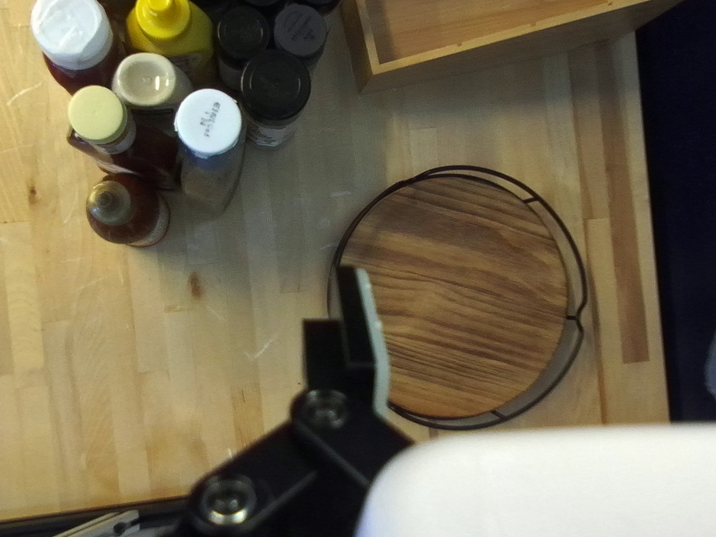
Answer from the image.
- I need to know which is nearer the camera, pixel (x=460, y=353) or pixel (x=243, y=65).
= pixel (x=243, y=65)
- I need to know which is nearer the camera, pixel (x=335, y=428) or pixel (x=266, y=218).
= pixel (x=335, y=428)
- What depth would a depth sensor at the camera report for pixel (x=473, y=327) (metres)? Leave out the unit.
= 0.624
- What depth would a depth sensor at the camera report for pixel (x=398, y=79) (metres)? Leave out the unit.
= 0.605
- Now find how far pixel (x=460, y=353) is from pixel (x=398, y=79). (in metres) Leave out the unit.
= 0.261
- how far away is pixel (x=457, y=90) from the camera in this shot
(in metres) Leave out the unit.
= 0.652
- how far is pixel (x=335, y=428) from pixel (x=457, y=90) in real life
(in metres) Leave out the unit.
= 0.595
